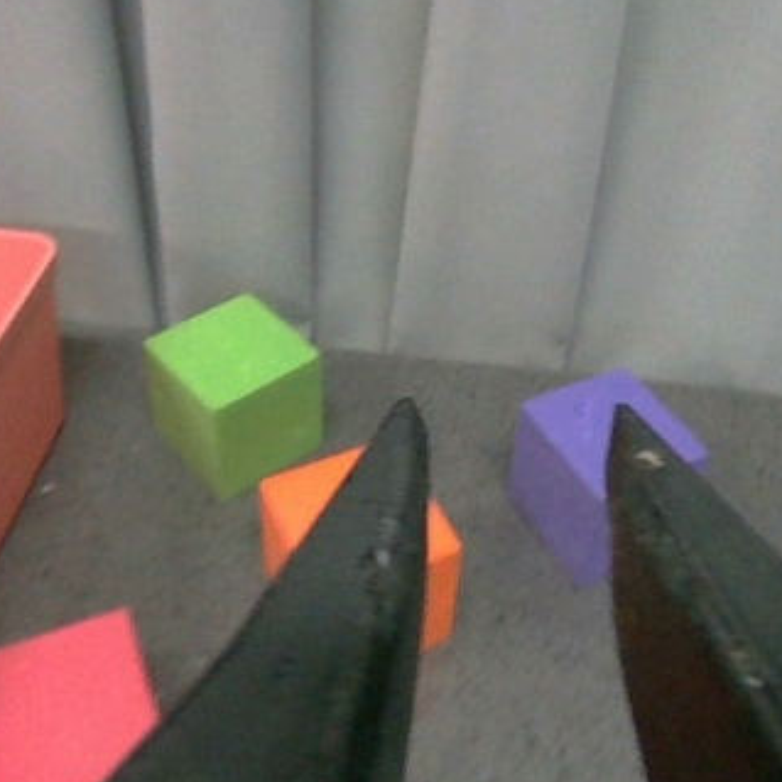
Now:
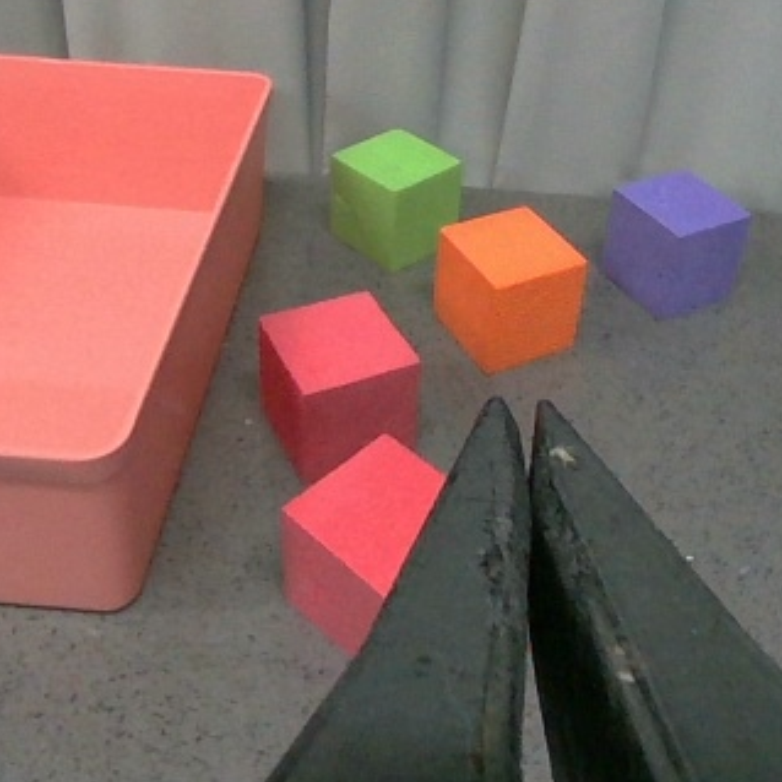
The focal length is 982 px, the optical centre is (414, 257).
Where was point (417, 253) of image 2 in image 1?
[258, 475]
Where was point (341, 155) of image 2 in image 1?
[160, 339]
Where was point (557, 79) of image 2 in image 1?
[461, 230]
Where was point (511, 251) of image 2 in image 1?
hidden
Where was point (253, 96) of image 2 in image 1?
[27, 260]
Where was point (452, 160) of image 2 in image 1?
[308, 352]
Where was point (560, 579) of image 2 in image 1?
on the gripper
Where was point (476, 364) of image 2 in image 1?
hidden
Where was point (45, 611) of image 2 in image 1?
out of view
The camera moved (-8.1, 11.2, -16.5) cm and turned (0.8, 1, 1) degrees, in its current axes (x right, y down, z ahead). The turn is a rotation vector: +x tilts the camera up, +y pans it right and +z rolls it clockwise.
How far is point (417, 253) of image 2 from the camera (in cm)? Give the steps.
Match in image 1: (258, 475)
Lens distortion: small
With the camera's turn undone = (258, 475) rotated by (-0.8, -1, -1) degrees = (244, 493)
Shift in y = 493 - 253 = 240 px
Pixels from centre = 493 - 257 = 236 px
Depth = (focal length · move down - pixels from centre · move ahead) / shift = (982 · 11.2 - 236 · (-16.5)) / 240 = (10998.4 - (-3894)) / 240 = 14892.4 / 240 = 62.1 cm
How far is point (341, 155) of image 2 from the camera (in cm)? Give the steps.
Match in image 1: (160, 339)
Lens distortion: small
With the camera's turn undone = (160, 339) rotated by (-0.8, -1, -1) degrees = (143, 358)
Shift in y = 358 - 155 = 203 px
Pixels from centre = 358 - 257 = 101 px
Depth = (focal length · move down - pixels from centre · move ahead) / shift = (982 · 11.2 - 101 · (-16.5)) / 203 = (10998.4 - (-1666.5)) / 203 = 12664.9 / 203 = 62.4 cm
